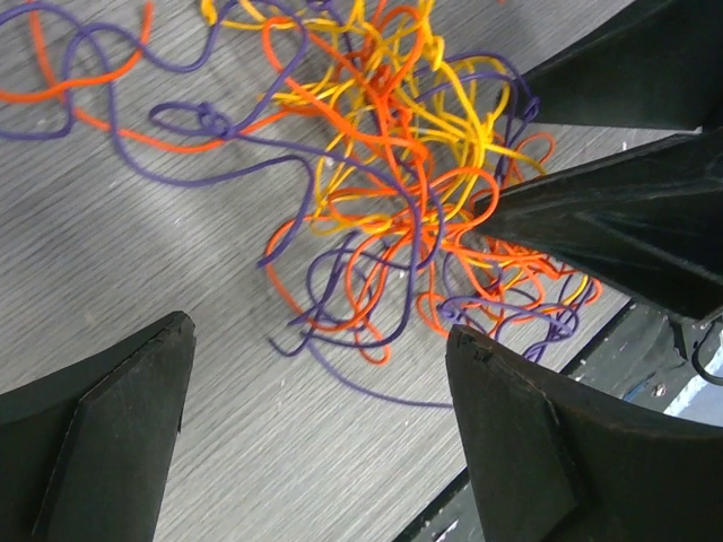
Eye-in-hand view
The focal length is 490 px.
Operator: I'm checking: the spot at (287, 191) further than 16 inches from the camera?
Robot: no
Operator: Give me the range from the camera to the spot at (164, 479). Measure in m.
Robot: about 0.120 metres
